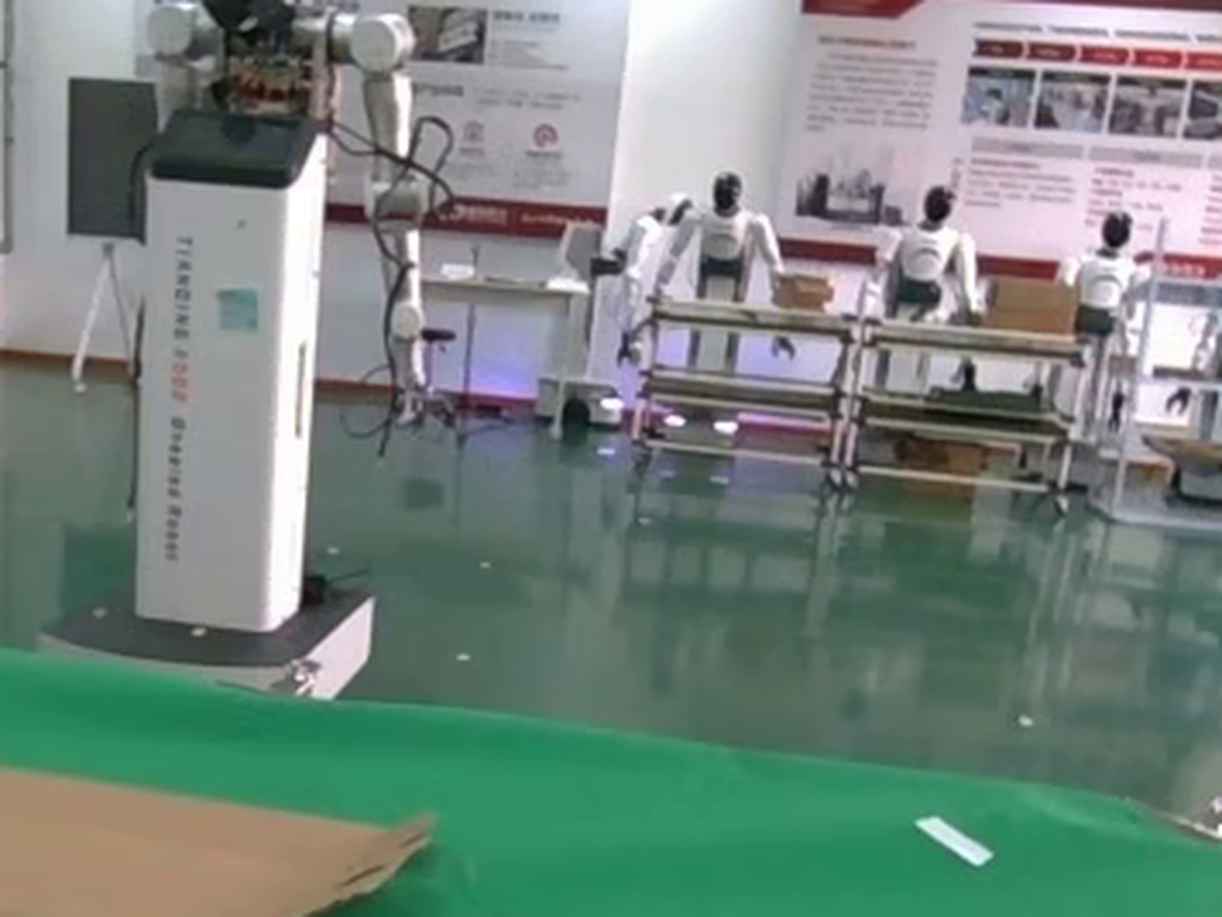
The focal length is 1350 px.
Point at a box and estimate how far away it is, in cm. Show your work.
Location: (1017, 303)
Edge pixels: (991, 302), (1077, 310)
Apparent size = √((1077 − 991)² + (310 − 302)²) = 86 px
Physical size ≈ 35.1 cm
Depth = focal length × physical size / apparent size = 1350 × 35.1 / 86 = 551.0 cm
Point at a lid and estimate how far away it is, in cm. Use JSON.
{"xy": [94, 856], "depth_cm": 58.1}
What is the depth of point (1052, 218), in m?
6.056
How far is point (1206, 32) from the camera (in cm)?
579.8
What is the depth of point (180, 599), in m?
2.603
